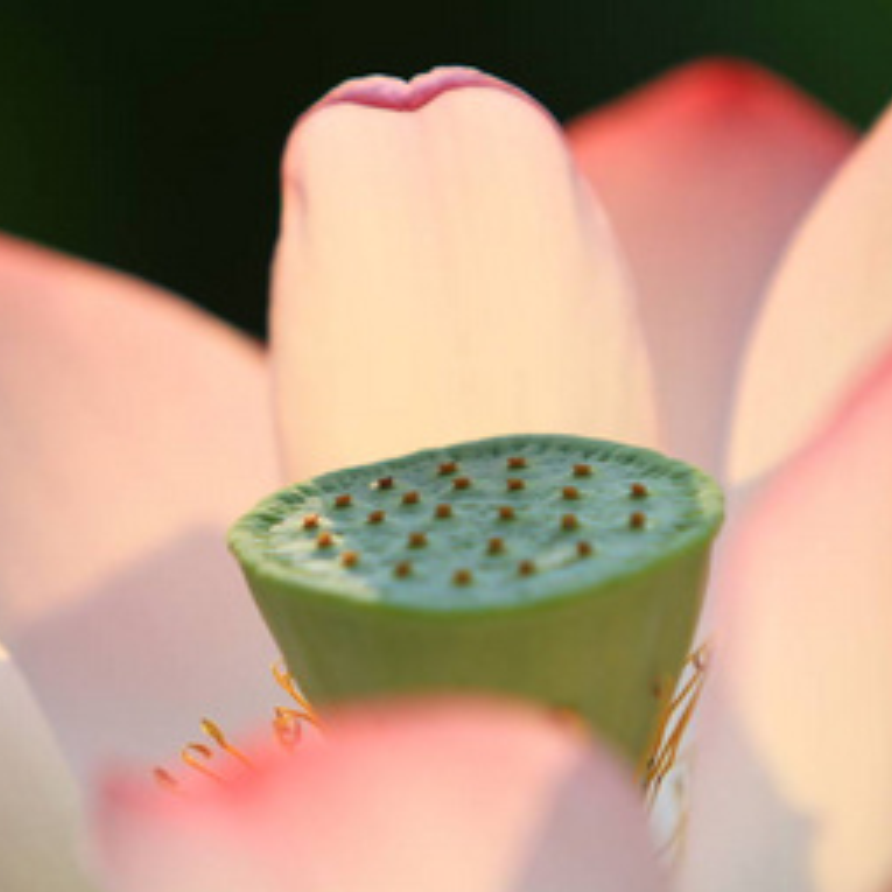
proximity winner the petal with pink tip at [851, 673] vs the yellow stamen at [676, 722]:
the petal with pink tip
